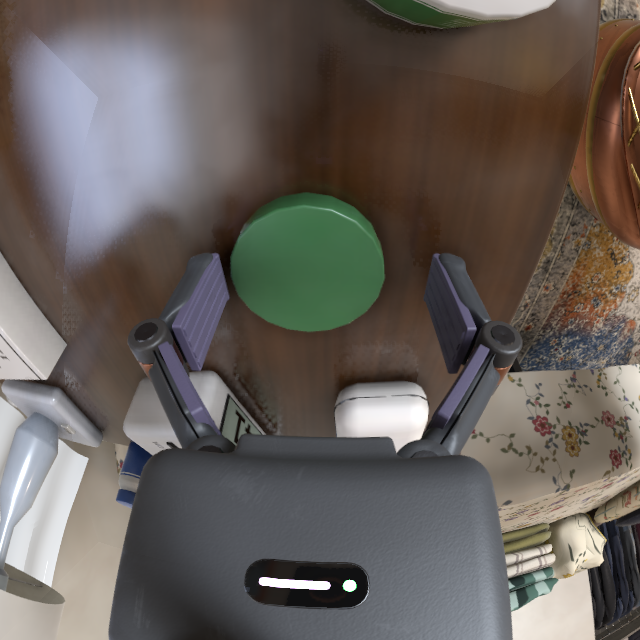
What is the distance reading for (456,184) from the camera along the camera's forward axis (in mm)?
117

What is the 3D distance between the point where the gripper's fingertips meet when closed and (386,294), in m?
0.039

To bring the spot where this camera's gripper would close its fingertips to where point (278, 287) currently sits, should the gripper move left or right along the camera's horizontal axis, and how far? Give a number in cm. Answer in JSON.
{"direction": "left", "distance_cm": 2.0}

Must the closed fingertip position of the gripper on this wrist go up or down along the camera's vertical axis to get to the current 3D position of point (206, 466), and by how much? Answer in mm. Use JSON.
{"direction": "down", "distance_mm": 44}

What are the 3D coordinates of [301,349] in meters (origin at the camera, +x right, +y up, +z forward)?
(-0.011, -0.017, 0.189)

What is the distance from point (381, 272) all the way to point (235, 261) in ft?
0.199

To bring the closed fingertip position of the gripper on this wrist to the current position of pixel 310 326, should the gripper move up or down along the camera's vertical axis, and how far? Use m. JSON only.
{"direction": "down", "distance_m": 0.020}

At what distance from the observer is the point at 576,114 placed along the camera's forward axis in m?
0.086

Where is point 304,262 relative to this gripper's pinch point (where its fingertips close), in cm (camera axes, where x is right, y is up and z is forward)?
(-0.8, 0.6, -0.4)

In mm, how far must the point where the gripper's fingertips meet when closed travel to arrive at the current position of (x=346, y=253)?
15

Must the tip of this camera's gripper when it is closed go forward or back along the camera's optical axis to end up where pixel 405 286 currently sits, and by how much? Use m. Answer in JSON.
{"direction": "forward", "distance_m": 0.020}

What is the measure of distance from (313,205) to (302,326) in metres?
0.061

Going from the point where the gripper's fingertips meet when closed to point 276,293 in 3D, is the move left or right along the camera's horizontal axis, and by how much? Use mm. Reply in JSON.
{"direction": "left", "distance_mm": 21}

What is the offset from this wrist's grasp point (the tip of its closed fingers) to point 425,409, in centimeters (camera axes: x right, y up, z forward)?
(6.2, -7.1, 5.2)

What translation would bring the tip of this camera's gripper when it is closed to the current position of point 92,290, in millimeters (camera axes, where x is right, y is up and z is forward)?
(-137, 0, 26)

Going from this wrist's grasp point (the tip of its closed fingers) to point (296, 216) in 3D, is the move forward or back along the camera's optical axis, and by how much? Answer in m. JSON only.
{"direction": "back", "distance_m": 0.019}

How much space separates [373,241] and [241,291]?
0.061m

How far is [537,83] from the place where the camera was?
3.24 inches

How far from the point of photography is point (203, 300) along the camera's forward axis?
0.116 metres

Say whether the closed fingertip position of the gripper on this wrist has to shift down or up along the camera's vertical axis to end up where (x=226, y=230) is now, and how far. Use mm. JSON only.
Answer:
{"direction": "up", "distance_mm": 22}
